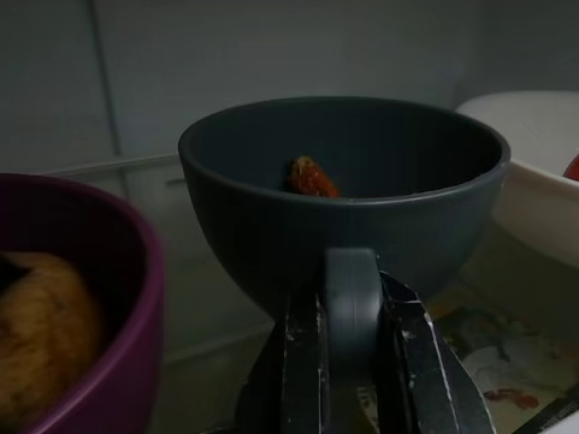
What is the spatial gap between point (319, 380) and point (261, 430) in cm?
1.1

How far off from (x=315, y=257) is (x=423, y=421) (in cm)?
5.5

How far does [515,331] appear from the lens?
1.136 feet

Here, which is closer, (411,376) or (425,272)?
(411,376)

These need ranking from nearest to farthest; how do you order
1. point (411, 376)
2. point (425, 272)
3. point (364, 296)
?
point (411, 376), point (364, 296), point (425, 272)

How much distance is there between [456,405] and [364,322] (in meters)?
0.025

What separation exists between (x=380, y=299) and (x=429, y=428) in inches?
1.22

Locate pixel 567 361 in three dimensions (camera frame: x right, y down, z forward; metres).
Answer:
(0.193, 0.100, 0.316)

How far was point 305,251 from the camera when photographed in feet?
0.374

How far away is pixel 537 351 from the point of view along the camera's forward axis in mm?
331

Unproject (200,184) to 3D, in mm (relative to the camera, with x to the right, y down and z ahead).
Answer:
(-23, -9, 131)

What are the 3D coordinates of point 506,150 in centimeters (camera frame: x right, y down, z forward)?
(6.5, -2.0, 14.2)

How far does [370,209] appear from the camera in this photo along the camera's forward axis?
108mm

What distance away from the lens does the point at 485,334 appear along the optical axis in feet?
1.178

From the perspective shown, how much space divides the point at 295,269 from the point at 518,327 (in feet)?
0.958

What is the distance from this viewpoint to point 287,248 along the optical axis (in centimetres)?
11.6

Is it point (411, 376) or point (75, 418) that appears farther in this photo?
point (75, 418)

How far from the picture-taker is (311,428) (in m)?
0.063

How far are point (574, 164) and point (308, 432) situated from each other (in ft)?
0.732

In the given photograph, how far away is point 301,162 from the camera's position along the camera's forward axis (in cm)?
20.6

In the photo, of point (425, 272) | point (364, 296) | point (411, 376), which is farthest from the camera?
point (425, 272)

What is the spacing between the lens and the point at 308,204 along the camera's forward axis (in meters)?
0.109

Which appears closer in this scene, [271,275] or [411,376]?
[411,376]
